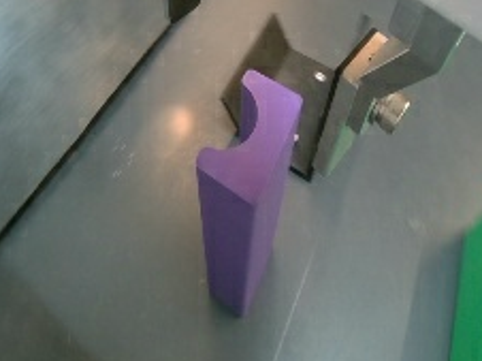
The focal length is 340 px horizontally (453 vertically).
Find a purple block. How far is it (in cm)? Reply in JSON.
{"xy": [242, 189], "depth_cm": 16.1}
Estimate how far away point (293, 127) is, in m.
0.183
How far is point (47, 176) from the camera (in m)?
0.332
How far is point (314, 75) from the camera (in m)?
0.392
